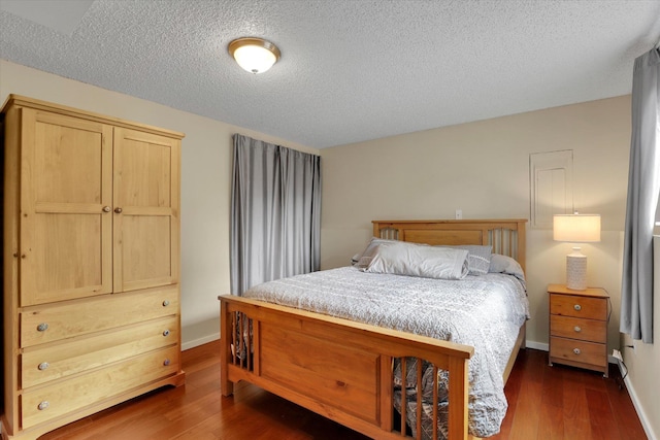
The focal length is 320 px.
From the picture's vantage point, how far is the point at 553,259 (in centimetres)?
290

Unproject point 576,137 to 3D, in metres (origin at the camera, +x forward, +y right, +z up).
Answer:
(2.82, 2.19, 0.73)

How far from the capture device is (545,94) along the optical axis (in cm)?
260

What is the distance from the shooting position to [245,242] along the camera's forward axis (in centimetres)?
345

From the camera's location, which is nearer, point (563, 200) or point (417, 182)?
point (563, 200)

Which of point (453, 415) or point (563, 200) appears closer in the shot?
point (453, 415)

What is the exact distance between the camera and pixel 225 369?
7.06 ft

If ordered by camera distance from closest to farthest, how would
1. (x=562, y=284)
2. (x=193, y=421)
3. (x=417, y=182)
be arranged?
(x=193, y=421)
(x=562, y=284)
(x=417, y=182)

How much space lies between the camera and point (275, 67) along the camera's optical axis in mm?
2168

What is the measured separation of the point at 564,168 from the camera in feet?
9.36

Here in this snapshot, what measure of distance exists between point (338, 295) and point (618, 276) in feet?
7.91

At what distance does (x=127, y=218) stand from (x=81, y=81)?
3.85ft

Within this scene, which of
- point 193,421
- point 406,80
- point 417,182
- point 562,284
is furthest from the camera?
point 417,182

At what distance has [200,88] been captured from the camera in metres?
2.48

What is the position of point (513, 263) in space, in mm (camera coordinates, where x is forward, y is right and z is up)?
(2803, 1617, -383)

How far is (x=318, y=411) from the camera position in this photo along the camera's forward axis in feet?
5.53

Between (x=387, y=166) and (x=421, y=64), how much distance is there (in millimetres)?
1848

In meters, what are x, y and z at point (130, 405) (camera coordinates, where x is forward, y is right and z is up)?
(2.06, -1.29, -1.20)

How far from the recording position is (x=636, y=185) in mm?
1826

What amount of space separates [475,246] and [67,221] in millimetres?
3094

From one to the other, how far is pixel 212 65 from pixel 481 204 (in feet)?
9.04

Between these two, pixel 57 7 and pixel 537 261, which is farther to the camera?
pixel 537 261

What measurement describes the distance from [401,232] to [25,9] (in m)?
3.37
